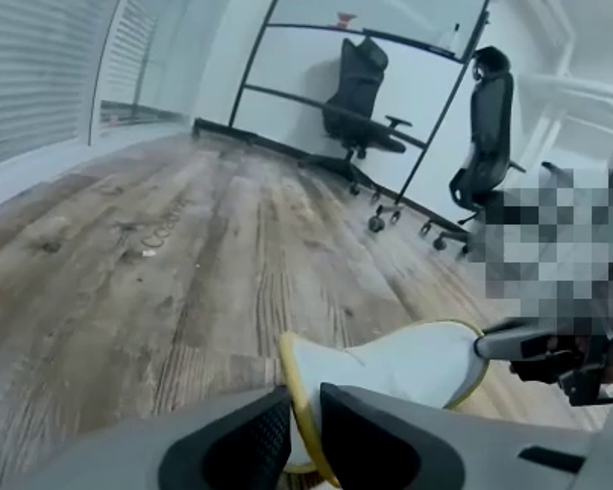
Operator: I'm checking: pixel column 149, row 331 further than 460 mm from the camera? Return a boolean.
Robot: False
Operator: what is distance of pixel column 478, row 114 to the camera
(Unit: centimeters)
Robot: 109.7
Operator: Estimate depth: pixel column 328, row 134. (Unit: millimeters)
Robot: 1636
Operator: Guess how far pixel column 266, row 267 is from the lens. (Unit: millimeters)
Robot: 371
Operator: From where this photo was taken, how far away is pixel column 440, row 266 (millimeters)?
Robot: 852
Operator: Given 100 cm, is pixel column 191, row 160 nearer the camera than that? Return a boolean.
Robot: True
